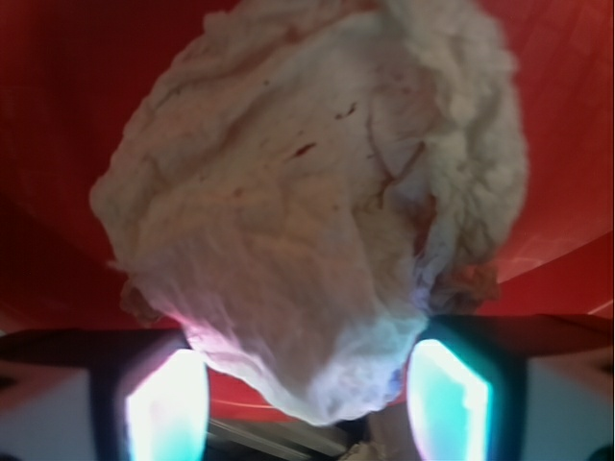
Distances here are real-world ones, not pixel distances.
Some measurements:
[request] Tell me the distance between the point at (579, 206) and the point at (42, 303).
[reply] roughly 12.3 centimetres
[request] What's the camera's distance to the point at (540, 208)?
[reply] roughly 6.9 centimetres
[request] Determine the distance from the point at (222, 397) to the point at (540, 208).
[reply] roughly 9.2 centimetres
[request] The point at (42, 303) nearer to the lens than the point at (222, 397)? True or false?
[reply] true
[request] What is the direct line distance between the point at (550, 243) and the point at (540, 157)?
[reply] roughly 2.8 centimetres
